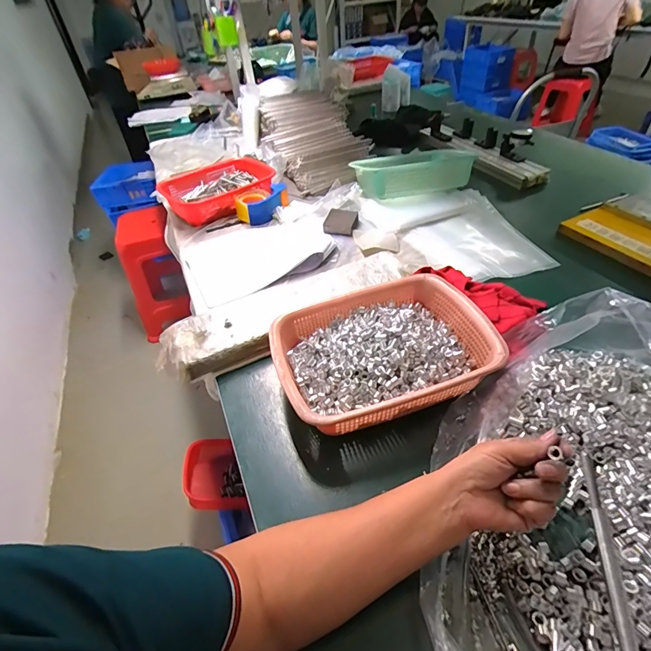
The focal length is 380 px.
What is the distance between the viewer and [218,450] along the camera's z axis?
3.745ft

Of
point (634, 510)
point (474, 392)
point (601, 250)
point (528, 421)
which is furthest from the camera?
point (601, 250)

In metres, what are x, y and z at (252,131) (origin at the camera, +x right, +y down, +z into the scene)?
(-0.268, -0.710, 1.398)

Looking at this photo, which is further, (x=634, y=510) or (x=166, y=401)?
(x=166, y=401)

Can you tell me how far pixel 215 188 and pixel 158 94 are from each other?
50.55 inches

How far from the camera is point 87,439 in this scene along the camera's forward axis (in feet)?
5.528

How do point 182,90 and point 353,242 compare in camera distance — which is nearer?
point 353,242

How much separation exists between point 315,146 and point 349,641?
114.3 cm

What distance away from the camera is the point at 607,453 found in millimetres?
447

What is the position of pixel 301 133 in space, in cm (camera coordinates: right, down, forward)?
(-7.4, -58.3, 116.4)

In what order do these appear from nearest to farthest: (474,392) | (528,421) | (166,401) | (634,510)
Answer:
(634,510) < (528,421) < (474,392) < (166,401)

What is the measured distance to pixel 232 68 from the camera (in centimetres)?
190.3

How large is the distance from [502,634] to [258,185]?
97.3 centimetres

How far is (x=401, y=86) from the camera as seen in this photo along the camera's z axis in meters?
1.481

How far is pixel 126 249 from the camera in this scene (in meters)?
1.430

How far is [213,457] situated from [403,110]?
138.5 centimetres

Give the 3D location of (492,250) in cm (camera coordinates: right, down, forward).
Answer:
(34.7, -15.6, 79.3)

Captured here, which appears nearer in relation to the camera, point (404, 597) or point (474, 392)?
point (404, 597)

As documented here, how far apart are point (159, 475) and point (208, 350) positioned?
1.491 m

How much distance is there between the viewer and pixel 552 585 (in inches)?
14.19

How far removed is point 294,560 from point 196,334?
1.232 feet

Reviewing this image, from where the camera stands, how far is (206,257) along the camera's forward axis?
925 mm

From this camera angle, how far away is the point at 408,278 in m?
0.620
